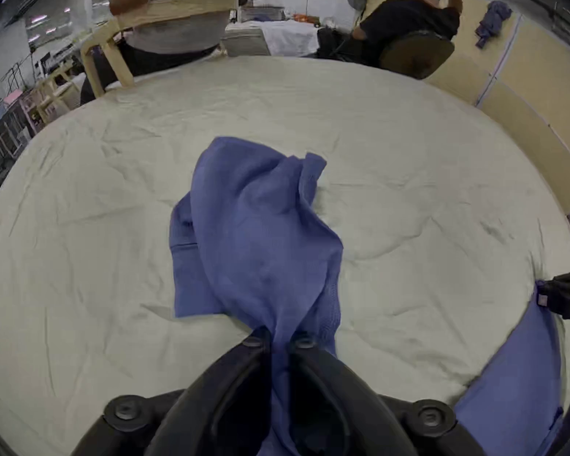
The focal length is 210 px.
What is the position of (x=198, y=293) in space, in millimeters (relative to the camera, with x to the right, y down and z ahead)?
(-53, 40, 116)

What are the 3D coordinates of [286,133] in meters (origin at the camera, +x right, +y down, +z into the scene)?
(0.001, -0.105, 0.215)

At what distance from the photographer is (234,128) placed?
0.704 ft

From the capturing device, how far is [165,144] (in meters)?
0.198

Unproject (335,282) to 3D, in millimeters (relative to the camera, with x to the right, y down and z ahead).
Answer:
(29, 31, 116)

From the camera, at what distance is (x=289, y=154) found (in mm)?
194

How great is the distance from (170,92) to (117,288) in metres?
0.338

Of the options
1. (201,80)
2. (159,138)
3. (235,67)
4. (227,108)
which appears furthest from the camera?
(235,67)

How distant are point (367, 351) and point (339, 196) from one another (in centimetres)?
12.1

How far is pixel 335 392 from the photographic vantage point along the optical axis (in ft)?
0.195

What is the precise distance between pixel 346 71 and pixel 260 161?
45.4cm

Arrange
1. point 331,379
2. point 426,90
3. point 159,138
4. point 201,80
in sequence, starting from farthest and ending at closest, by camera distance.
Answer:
point 426,90
point 201,80
point 159,138
point 331,379

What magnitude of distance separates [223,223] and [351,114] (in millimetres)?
245

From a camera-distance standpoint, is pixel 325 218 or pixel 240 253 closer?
pixel 240 253

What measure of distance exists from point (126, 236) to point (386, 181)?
0.783ft

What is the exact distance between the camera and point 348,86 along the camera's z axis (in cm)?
32.6

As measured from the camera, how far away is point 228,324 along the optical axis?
10.7 centimetres

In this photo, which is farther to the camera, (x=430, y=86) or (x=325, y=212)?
(x=430, y=86)

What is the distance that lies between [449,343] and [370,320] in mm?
76

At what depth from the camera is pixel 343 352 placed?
10.8 centimetres

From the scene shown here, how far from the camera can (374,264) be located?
141 millimetres

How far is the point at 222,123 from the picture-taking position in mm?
221
